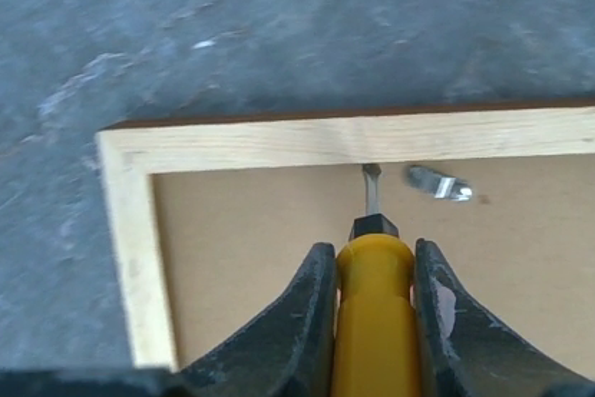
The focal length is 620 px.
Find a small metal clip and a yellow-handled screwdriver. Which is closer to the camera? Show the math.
Small metal clip: at (439, 182), depth ≈ 20.7 cm
Yellow-handled screwdriver: at (377, 377), depth ≈ 7.4 cm
Comparison: 7.4 < 20.7
Closer to the camera: yellow-handled screwdriver
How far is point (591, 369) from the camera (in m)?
0.222
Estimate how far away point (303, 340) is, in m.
0.088
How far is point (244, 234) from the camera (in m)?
0.214
